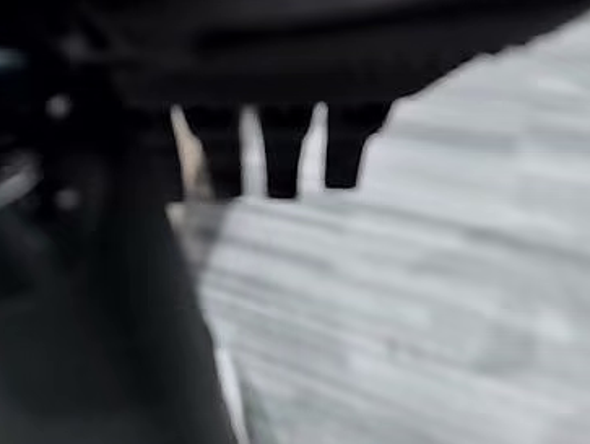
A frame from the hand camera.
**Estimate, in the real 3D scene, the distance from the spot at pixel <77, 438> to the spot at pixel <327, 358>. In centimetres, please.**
approx 64.3 centimetres

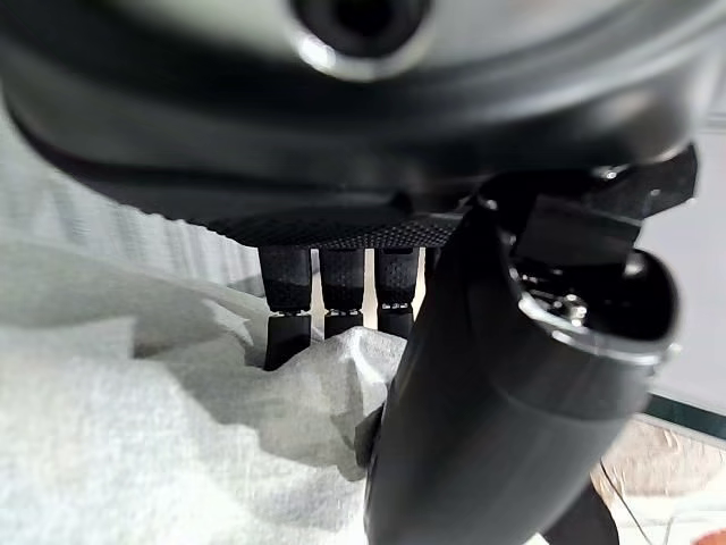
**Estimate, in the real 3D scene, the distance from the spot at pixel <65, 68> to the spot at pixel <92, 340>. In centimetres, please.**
approx 8.1 centimetres

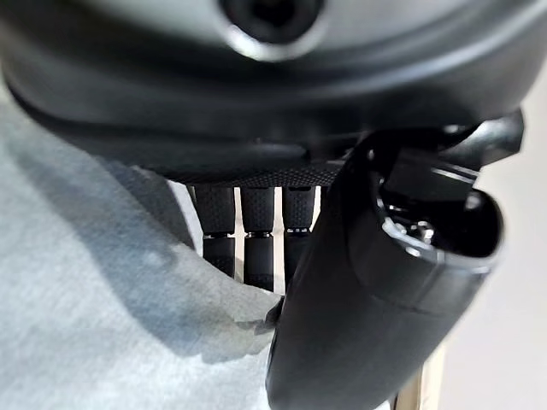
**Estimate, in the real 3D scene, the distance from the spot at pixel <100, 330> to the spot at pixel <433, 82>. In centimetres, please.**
approx 11.5 centimetres

